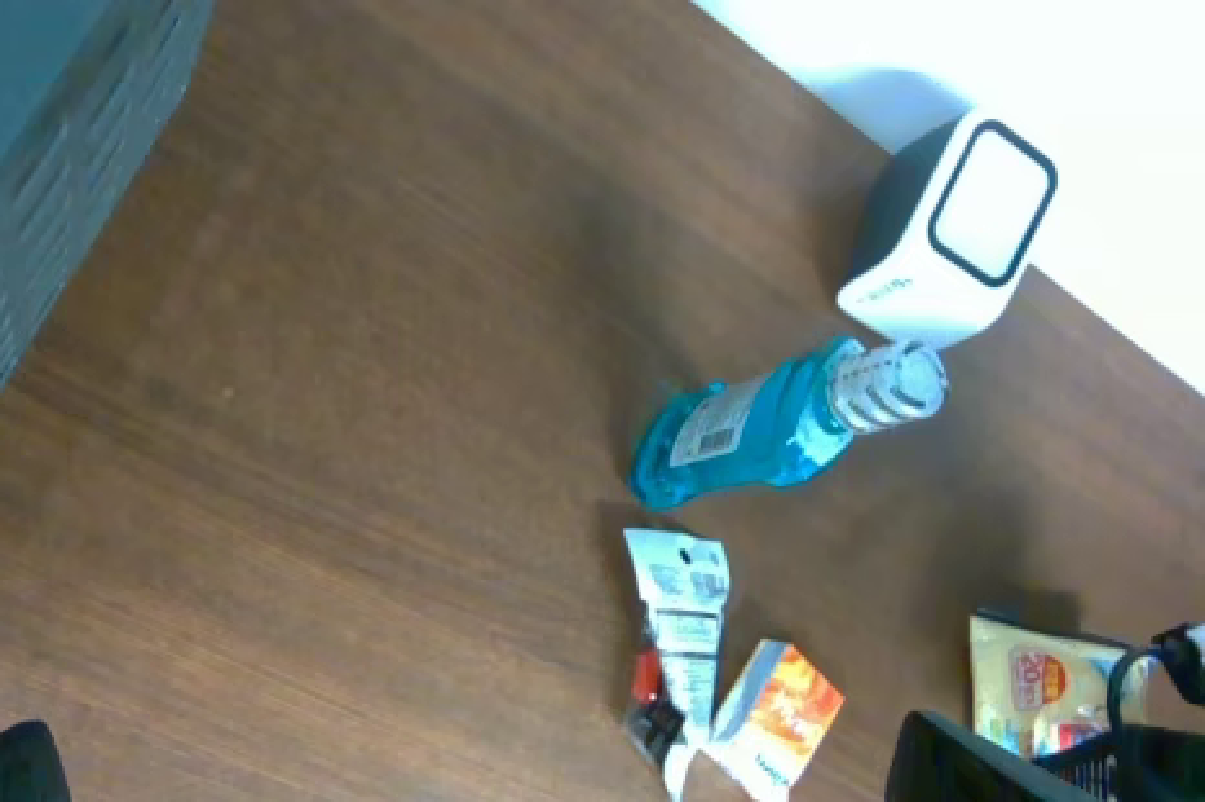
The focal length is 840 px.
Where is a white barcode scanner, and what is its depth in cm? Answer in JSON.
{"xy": [960, 197], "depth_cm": 49.7}
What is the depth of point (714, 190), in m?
0.524
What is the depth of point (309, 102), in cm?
43.2
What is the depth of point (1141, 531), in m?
0.635
